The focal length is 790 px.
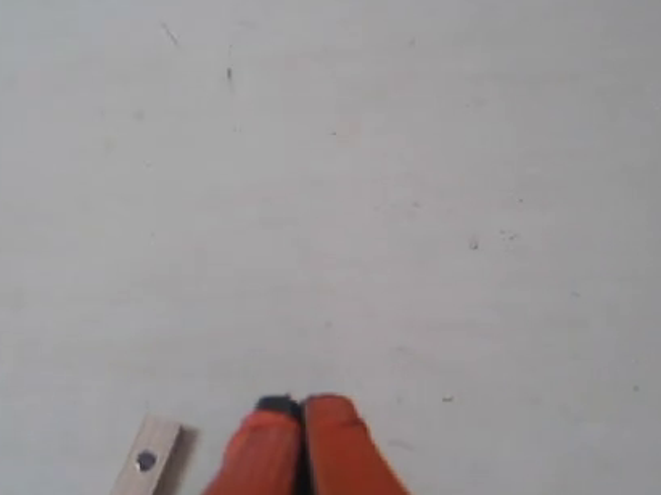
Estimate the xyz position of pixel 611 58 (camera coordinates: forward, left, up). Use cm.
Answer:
(43.8, -15.3, 10.3)

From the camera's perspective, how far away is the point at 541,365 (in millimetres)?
339

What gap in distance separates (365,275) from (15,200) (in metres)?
0.198

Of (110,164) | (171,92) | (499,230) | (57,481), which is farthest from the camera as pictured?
(171,92)

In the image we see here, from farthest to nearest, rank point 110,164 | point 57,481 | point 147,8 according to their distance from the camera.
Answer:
1. point 147,8
2. point 110,164
3. point 57,481

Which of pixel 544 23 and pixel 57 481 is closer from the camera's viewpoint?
pixel 57 481

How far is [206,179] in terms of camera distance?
1.373 feet

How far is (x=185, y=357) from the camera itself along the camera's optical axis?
14.12 inches

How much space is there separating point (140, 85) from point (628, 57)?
275mm

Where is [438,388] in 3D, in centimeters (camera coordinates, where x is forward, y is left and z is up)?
(33.8, -4.6, -6.0)

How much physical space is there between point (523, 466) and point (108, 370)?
0.605 feet

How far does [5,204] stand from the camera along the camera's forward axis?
1.388 ft

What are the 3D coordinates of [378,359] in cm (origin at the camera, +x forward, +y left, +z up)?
(34.8, -2.1, -4.9)

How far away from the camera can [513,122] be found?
41.9 cm

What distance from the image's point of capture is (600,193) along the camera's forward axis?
0.387 m

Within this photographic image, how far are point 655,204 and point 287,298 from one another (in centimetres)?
17.9

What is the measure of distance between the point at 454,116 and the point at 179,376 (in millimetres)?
199

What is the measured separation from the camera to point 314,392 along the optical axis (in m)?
0.343

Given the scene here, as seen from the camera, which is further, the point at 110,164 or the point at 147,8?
the point at 147,8

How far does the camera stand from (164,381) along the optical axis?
35.3 centimetres

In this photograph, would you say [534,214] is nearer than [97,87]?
Yes

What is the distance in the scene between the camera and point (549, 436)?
321mm

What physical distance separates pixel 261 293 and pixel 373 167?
0.092 m
